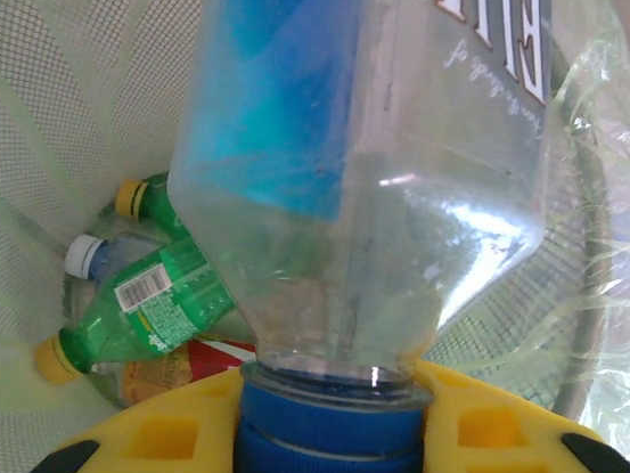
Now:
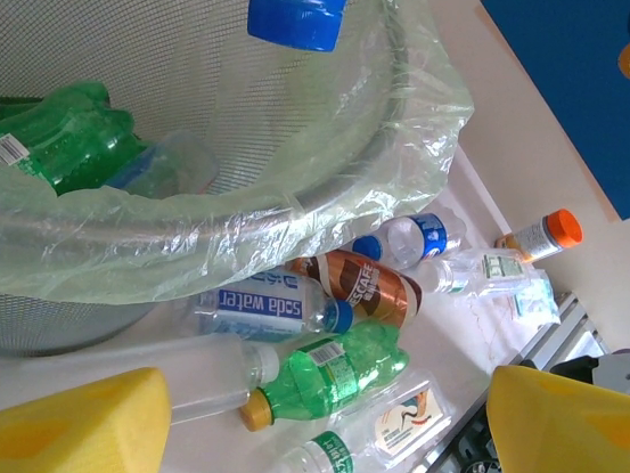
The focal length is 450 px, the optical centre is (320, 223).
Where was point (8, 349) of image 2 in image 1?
hidden
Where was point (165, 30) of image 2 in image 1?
hidden
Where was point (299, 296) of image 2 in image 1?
hidden
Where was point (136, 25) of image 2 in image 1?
hidden
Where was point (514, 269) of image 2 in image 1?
out of view
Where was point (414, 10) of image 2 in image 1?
[614, 108]
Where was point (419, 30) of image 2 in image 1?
[625, 146]
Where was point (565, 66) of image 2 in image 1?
out of view
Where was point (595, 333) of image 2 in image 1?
out of view
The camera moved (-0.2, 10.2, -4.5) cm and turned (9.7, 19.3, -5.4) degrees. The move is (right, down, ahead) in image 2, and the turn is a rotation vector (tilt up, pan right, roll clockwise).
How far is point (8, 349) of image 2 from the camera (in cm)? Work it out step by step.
Same point in image 1: hidden, so can't triangulate
Estimated depth ~ 28.3 cm
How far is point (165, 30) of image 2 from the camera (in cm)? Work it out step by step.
Same point in image 1: hidden, so can't triangulate
Estimated depth ~ 32.0 cm
